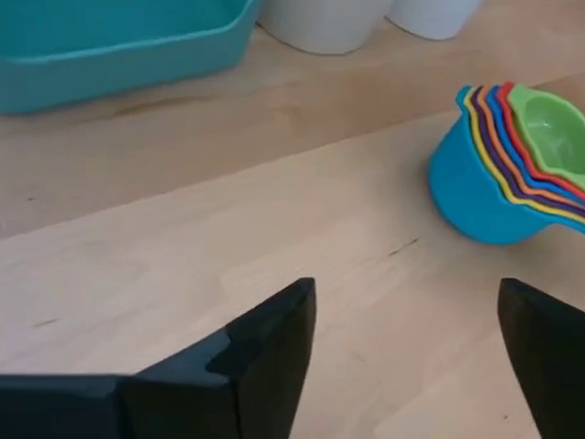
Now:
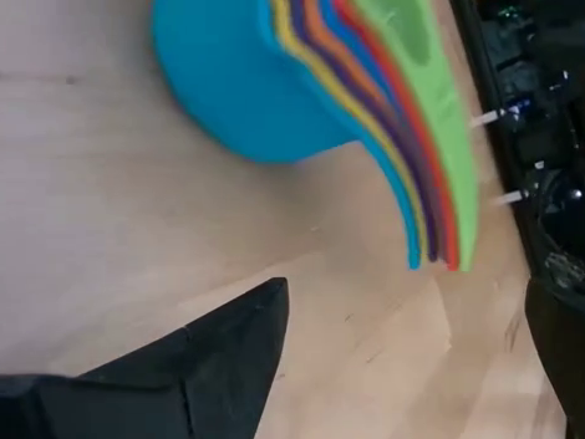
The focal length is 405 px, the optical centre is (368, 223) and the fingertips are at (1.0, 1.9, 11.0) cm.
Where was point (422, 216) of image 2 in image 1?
out of view
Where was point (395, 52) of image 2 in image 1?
[571, 180]
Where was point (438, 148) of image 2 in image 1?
out of view
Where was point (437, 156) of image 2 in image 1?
out of view
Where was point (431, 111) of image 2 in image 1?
out of view
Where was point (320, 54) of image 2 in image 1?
[531, 197]
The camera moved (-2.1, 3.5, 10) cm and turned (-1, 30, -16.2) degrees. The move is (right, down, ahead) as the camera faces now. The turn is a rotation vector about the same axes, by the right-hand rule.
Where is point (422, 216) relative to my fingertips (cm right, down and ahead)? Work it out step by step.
Match in image 1: out of view, so can't triangulate
Depth by eye ≈ 14.7 cm
Right of the camera = (x − centre x) × depth ÷ focal length = (422 − 368) × 14.7 ÷ 405 = 2.0 cm
Down from the camera = (y − centre y) × depth ÷ focal length = (216 − 223) × 14.7 ÷ 405 = -0.3 cm
From the fingertips = (right, down, depth) − fingertips = (2.0, -0.3, 14.7) − (1.0, 1.9, 11.0) = (1.0, -2.2, 3.7) cm
Between the fingers? no
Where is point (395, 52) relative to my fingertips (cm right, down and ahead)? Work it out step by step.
Match in image 1: (571, 180)
Lens distortion: small
Corrected for the turn = (571, 180) rotated by (1, -30, 16.2) degrees = (351, 202)
Disparity in y = 202 − 52 = 150 px
Pixels from centre = 202 − 223 = -21 px
Depth = (focal length × move down − pixels from centre × move ahead) ÷ disparity = (405 × 3.5 − (-21) × 10) ÷ 150 = (1417.5 − (-210)) ÷ 150 = 1627.5 ÷ 150 = 10.8 cm
Right of the camera = (x − centre x) × depth ÷ focal length = (395 − 368) × 10.8 ÷ 405 = 0.7 cm
Down from the camera = (y − centre y) × depth ÷ focal length = (52 − 223) × 10.8 ÷ 405 = -4.6 cm
From the fingertips = (right, down, depth) − fingertips = (0.7, -4.6, 10.8) − (1.0, 1.9, 11.0) = (-0.3, -6.5, -0.2) cm
Between the fingers? no
